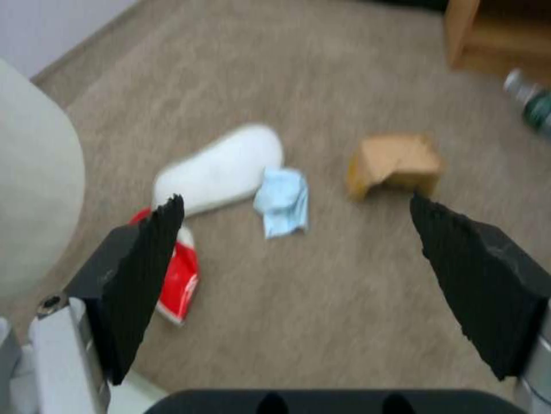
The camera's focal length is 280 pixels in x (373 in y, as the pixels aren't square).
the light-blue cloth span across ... 9.8 cm
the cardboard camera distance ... 48.3 cm
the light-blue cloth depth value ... 50.4 cm
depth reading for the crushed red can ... 42.3 cm
